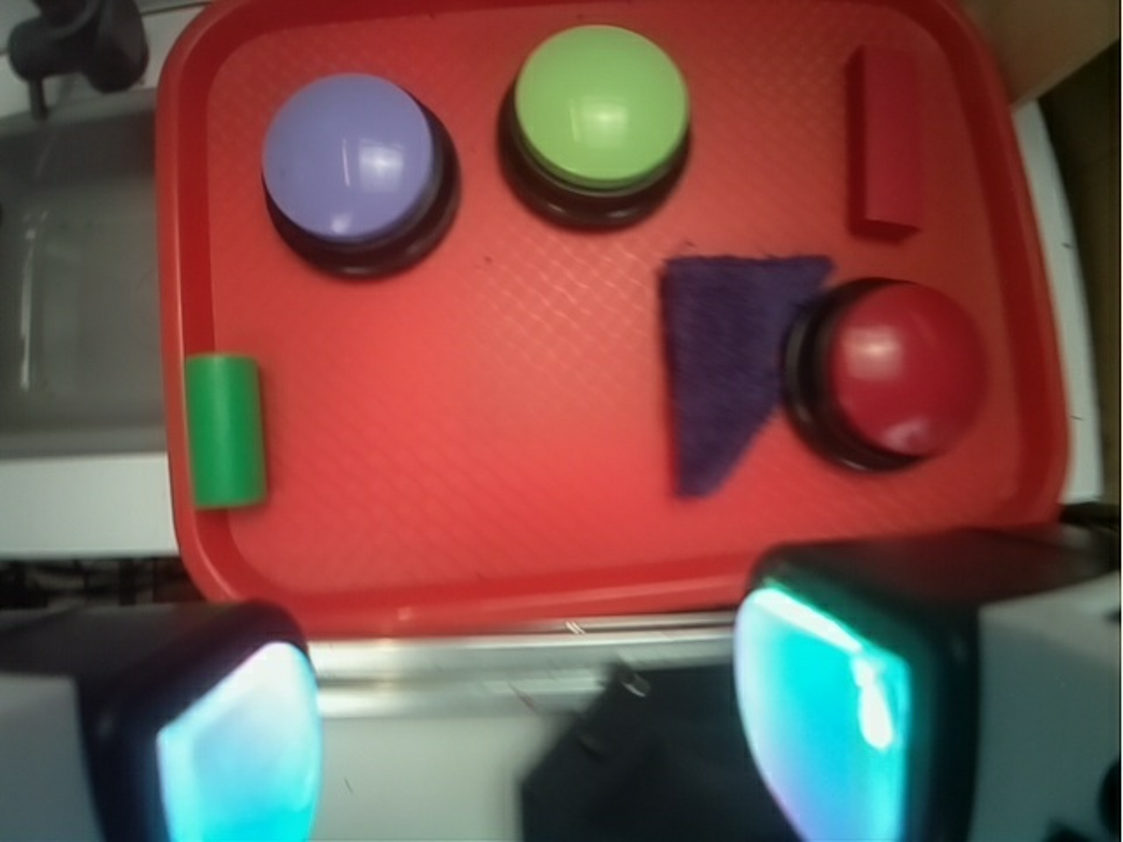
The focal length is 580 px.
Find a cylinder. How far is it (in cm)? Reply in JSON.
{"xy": [225, 430], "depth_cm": 22.9}
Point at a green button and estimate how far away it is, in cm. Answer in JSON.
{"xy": [597, 118], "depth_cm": 22.9}
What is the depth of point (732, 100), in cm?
26.4
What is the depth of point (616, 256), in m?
0.258
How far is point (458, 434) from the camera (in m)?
0.252
